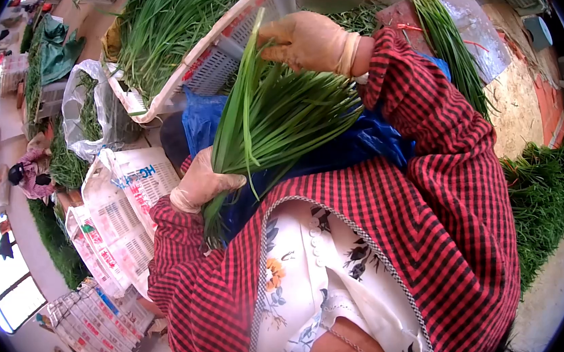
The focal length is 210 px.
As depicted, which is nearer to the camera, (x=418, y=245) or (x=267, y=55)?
(x=418, y=245)

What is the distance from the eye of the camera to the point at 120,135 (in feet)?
2.560

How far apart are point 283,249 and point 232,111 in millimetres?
181

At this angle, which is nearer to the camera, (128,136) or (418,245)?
(418,245)

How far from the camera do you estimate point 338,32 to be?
7.05 inches

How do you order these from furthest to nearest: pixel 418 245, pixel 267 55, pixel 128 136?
pixel 128 136
pixel 267 55
pixel 418 245

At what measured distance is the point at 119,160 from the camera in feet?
1.955

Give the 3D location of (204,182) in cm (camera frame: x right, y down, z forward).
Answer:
(-11.2, 1.0, 28.8)

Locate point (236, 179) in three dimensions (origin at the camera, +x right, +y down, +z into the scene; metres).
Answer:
(-0.069, 0.005, 0.311)

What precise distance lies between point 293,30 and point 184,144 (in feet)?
1.064

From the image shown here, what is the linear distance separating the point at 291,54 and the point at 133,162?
2.541ft

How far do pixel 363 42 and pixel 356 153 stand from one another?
0.673 ft

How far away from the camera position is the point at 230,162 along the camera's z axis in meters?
0.296

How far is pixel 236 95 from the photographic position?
24.6 centimetres

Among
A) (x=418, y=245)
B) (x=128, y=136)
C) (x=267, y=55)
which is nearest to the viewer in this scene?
(x=418, y=245)

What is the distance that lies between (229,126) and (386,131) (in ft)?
0.880

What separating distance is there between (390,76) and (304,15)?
0.377 ft

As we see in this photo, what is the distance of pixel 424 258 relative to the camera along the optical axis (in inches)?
5.51

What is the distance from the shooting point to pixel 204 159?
11.71 inches

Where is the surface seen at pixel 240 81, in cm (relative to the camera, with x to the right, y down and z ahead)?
(-5.2, -11.9, 23.9)

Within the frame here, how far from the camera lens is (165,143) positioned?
15.88 inches

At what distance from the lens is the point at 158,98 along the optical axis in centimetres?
46.2
